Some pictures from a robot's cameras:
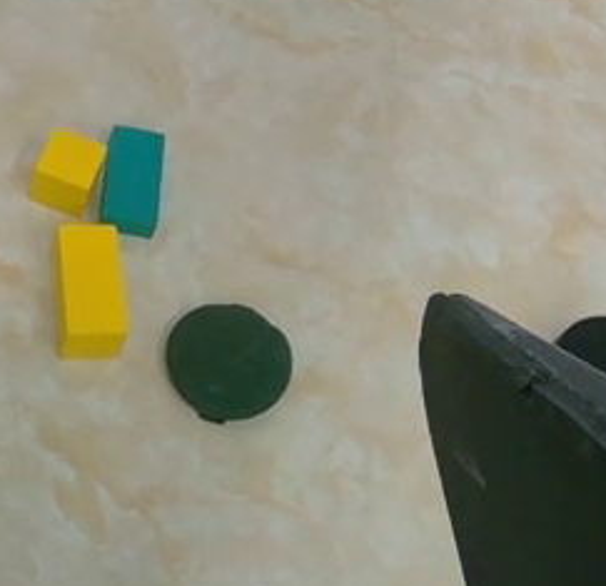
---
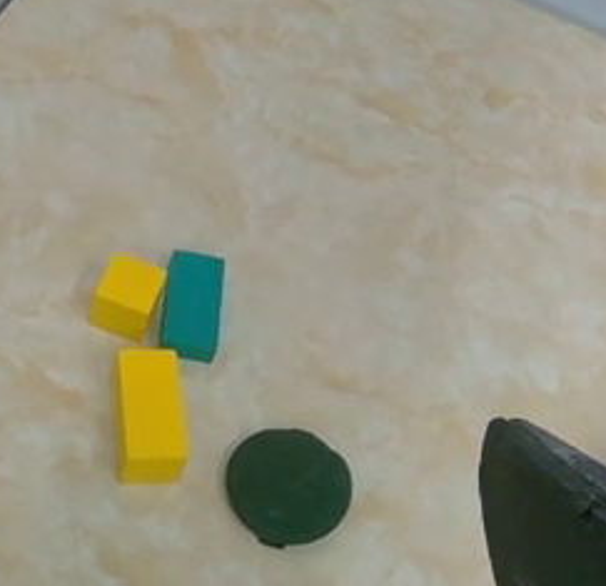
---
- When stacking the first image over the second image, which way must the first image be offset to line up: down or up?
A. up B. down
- B
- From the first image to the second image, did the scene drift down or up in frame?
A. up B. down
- B
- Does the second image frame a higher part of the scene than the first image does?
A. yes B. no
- A
